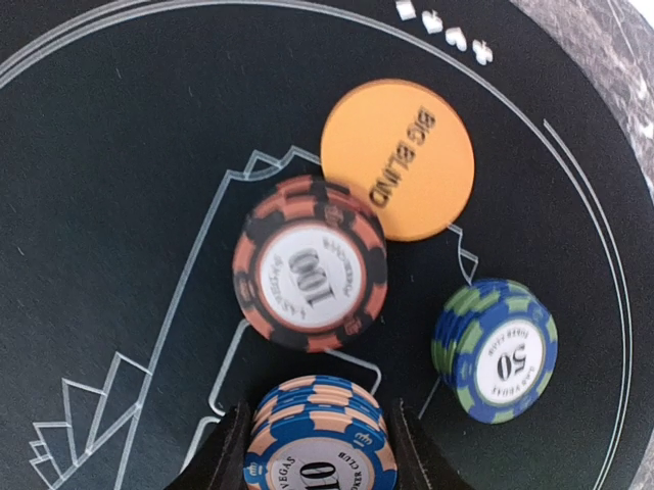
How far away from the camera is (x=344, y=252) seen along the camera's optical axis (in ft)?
0.29

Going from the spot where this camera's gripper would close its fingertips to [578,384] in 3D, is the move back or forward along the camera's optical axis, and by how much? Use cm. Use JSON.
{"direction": "forward", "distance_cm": 2.0}

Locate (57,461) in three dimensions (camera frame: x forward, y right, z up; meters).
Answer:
(0.089, -0.098, -0.082)

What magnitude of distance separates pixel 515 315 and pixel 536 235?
3.8 centimetres

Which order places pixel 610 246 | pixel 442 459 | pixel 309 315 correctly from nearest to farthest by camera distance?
pixel 442 459, pixel 309 315, pixel 610 246

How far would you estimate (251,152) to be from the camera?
98mm

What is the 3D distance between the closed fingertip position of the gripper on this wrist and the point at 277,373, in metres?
0.02

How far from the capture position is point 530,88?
110mm

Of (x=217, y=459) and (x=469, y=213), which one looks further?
(x=469, y=213)

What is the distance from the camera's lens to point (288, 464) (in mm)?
74

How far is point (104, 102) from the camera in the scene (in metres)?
0.09

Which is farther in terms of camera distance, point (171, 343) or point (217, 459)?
point (171, 343)

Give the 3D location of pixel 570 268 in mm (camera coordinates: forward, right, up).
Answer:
(112, 98, -9)

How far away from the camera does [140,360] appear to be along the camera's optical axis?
94 mm

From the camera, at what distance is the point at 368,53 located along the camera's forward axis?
0.10 meters

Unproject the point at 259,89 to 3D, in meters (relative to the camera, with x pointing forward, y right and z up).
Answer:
(0.098, -0.018, 0.047)

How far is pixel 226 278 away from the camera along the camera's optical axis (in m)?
0.10

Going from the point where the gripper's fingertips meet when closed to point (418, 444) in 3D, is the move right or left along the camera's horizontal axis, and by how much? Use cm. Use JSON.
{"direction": "right", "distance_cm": 2.3}

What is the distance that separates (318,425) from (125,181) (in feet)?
0.28

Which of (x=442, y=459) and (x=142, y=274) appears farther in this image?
(x=142, y=274)

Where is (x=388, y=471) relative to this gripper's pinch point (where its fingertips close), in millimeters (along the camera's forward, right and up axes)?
(-19, 17, -5)

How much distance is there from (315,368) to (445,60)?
0.11m

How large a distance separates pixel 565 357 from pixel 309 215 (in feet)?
0.39

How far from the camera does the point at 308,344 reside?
0.09 m

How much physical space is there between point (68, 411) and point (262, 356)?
7.4 cm

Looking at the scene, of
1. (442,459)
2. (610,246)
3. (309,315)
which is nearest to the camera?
(442,459)

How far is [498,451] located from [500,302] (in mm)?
70
